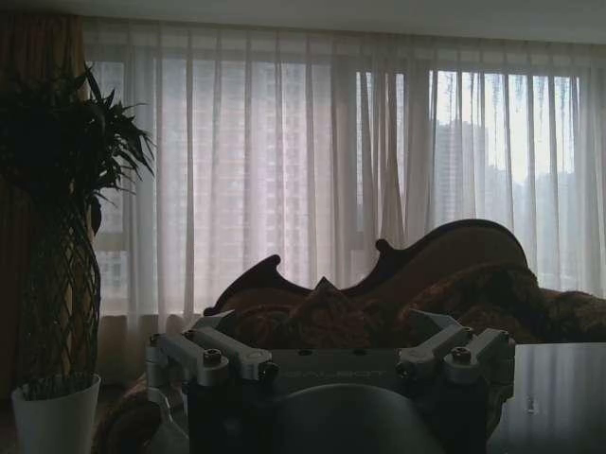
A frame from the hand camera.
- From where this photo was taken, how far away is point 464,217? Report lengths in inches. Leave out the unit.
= 99.5
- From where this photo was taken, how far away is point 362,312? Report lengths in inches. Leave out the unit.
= 61.8
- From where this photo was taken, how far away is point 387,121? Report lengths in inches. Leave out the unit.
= 97.9
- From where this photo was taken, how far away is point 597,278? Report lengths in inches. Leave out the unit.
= 103.6
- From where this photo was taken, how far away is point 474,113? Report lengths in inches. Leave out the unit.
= 100.9
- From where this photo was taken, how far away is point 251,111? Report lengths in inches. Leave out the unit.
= 94.3
